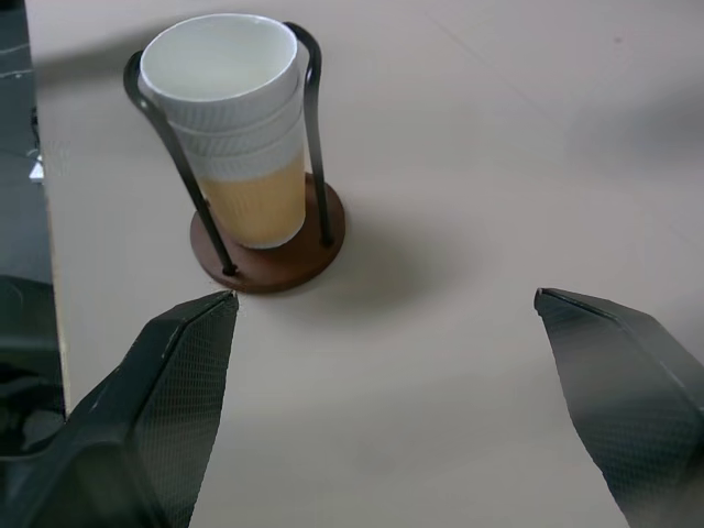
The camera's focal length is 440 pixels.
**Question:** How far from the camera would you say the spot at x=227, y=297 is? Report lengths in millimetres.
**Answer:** 97

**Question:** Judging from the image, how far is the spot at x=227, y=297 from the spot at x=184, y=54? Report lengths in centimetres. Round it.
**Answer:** 15

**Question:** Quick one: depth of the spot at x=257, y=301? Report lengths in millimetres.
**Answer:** 271

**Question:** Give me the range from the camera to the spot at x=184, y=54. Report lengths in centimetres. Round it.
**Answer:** 20

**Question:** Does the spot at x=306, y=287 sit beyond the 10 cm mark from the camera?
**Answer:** Yes.

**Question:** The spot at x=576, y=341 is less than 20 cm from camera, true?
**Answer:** Yes.

